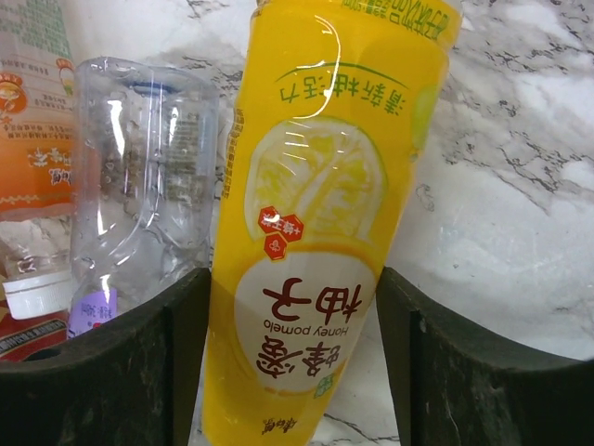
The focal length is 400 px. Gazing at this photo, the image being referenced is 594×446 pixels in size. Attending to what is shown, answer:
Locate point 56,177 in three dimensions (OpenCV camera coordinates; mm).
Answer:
(-96, -18, 164)

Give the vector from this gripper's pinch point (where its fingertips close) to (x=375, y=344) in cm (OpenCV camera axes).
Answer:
(3.7, 3.6, 3.3)

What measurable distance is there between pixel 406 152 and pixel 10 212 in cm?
15.1

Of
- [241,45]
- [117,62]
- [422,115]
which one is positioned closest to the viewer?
[422,115]

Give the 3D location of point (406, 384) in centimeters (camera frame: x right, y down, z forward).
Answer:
(2.7, 3.9, 9.7)

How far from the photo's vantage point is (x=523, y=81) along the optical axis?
0.159m

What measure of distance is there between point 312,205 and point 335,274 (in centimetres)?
2.3

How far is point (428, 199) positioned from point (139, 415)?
0.443ft

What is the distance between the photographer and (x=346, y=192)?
11.1 cm

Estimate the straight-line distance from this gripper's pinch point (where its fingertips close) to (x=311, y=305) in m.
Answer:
0.029

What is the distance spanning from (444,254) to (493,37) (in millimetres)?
91

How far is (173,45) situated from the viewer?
0.641ft

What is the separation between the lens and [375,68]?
102 mm

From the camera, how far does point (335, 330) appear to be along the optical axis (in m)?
0.128

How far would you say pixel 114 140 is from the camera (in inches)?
6.54

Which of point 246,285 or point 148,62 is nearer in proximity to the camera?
point 246,285

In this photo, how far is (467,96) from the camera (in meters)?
0.165

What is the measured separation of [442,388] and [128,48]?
206 millimetres

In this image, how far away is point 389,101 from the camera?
10.6 cm

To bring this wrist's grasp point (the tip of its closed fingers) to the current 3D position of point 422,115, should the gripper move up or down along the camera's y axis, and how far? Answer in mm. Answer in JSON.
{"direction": "up", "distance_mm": 50}

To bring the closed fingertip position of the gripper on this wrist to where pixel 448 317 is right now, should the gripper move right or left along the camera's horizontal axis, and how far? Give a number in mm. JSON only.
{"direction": "right", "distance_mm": 37}

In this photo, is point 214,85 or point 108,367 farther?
point 214,85

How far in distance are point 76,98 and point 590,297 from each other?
22.6cm

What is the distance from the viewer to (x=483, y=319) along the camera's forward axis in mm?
170

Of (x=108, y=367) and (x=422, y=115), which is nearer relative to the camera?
(x=108, y=367)

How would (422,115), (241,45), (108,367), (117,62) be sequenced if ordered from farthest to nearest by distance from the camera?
1. (241,45)
2. (117,62)
3. (422,115)
4. (108,367)

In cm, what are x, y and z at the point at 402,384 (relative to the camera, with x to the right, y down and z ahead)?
(2.8, 4.2, 10.3)
